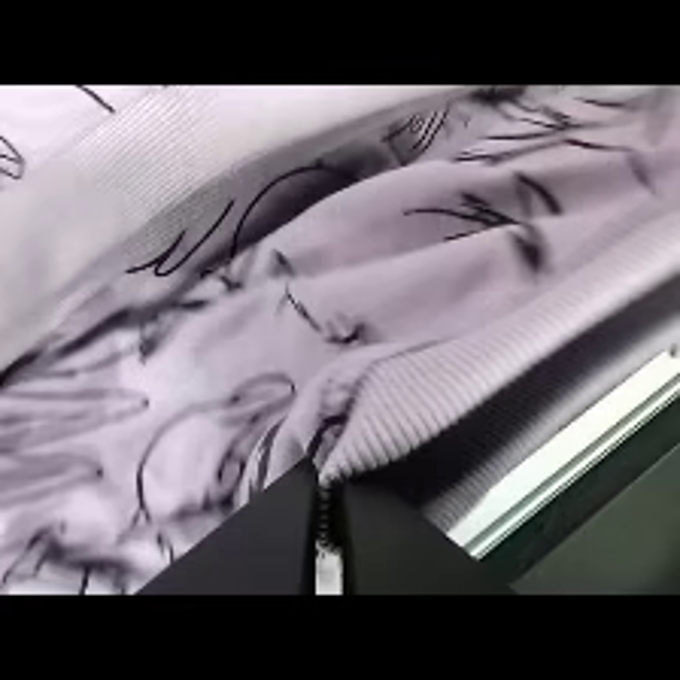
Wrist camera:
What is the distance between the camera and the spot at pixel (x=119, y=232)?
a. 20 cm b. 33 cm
b
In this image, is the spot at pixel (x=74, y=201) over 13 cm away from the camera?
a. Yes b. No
a
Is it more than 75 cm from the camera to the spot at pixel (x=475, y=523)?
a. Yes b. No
b
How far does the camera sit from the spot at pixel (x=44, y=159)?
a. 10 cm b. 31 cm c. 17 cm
b
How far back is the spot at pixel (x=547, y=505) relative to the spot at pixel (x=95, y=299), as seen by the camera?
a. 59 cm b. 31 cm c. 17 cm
c
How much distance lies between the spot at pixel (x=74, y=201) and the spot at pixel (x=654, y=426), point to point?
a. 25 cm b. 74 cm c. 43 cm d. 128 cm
c
